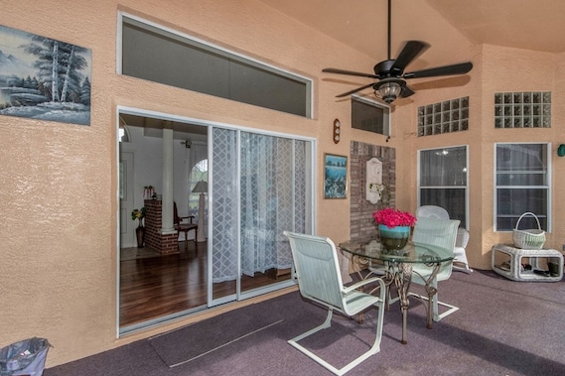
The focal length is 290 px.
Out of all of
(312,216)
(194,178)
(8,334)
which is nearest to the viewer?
(8,334)

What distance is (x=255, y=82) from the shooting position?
365cm

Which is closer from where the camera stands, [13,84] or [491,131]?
[13,84]

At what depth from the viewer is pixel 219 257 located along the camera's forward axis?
133 inches

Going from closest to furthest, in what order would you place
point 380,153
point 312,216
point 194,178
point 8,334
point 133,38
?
1. point 8,334
2. point 133,38
3. point 312,216
4. point 380,153
5. point 194,178

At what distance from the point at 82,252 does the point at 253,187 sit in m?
1.90

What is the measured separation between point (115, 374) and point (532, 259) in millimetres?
5725

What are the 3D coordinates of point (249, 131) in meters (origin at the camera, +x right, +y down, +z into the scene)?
(-0.38, -0.67, 3.47)

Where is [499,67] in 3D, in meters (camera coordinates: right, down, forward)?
(3.63, -2.00, 4.71)

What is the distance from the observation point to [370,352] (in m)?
2.29

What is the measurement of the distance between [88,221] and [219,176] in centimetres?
132

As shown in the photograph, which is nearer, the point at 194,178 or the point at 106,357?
the point at 106,357

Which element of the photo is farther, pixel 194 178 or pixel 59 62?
pixel 194 178

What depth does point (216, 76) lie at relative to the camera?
3.34 metres

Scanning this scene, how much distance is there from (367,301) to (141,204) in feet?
20.1

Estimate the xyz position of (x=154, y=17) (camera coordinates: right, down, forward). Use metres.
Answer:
(-1.19, -1.59, 2.79)

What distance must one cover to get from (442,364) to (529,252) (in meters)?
3.14

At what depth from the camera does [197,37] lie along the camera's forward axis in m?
3.12

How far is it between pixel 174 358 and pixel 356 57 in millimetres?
4767

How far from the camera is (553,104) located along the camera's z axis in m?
4.57

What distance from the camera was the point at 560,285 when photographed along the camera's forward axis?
389cm

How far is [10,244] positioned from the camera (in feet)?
7.00

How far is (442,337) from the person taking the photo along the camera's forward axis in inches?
99.9
